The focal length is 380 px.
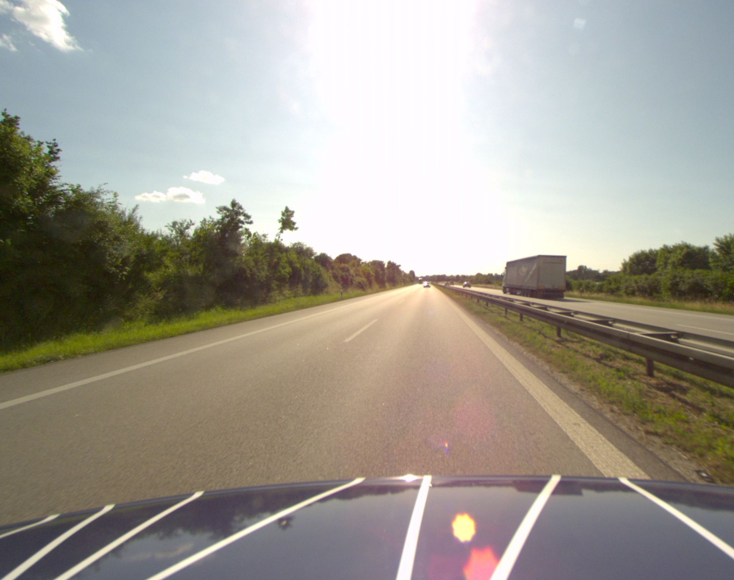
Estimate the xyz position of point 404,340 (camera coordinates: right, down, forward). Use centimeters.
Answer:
(114, 143, 1073)

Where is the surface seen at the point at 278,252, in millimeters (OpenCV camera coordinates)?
(-7692, -3471, 36554)

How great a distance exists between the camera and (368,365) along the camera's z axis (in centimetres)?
776

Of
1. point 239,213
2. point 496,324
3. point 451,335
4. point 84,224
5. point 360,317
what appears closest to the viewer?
point 451,335

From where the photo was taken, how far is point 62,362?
34.0 feet

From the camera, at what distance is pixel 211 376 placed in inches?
306

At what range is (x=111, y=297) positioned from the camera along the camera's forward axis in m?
17.8

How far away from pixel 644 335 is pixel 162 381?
11881 mm

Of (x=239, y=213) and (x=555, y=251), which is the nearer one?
(x=239, y=213)

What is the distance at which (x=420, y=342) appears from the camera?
10.2m

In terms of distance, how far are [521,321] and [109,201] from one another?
1620 centimetres

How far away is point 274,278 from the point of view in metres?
31.8

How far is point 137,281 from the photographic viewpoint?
62.3ft

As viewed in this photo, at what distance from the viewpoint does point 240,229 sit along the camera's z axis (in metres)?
26.5

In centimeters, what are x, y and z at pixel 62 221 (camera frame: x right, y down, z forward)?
(-954, -220, 1401)

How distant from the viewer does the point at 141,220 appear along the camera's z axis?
58.1 ft

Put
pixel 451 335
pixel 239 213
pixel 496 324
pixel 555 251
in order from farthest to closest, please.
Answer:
1. pixel 555 251
2. pixel 239 213
3. pixel 496 324
4. pixel 451 335

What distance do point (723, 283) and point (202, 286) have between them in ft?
134

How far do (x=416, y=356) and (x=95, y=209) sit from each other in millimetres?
12608

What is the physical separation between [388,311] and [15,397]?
52.2 ft

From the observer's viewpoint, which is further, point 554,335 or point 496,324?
point 496,324

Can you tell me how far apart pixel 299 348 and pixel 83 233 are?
8.71m

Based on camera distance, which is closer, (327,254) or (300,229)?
(300,229)
